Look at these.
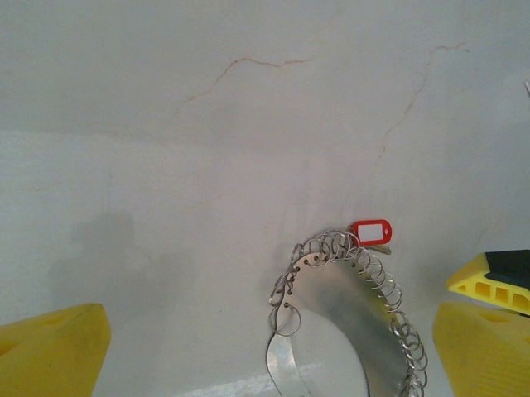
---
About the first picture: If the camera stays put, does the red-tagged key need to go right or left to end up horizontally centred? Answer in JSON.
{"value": "left"}
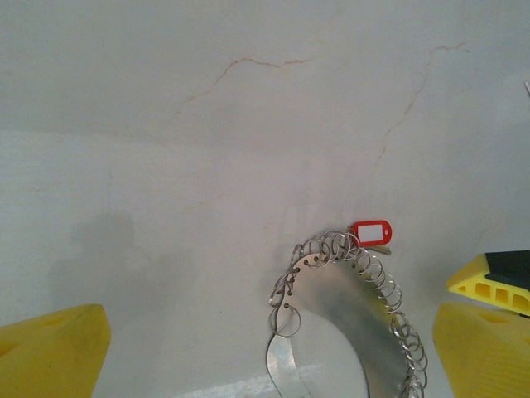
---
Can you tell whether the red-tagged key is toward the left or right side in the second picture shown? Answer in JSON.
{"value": "right"}
